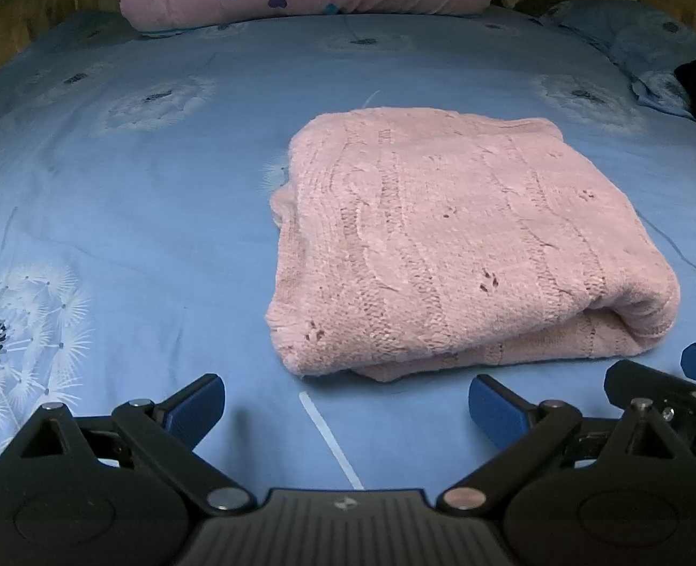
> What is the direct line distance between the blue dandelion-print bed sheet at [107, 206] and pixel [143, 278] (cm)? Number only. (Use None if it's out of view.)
11.6
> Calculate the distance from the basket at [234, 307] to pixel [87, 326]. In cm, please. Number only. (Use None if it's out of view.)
None
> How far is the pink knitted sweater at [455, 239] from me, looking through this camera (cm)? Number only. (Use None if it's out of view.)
17.5
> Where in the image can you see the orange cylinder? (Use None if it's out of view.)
None
